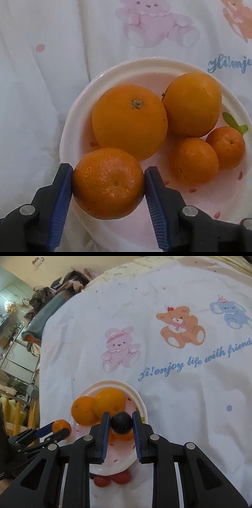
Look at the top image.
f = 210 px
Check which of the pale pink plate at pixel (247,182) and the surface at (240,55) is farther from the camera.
the surface at (240,55)
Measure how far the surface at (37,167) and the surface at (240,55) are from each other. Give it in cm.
28.3 centimeters
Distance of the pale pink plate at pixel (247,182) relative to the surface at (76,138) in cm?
17.3 centimeters
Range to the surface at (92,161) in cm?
11.0 centimeters
